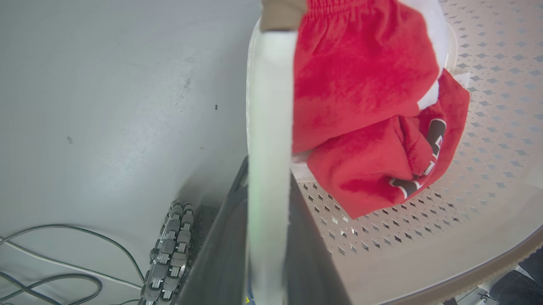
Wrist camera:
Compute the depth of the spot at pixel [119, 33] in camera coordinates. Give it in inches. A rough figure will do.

About 14 inches.

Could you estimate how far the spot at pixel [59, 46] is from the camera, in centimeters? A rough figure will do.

The spot at pixel [59, 46] sits about 34 centimeters away.

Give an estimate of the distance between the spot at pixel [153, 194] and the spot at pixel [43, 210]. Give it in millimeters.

About 230 millimeters.

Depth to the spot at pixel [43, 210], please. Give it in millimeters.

Around 417 millimeters.

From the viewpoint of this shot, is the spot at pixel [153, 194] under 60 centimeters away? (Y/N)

Y

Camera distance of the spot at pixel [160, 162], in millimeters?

440 millimeters, roughly.

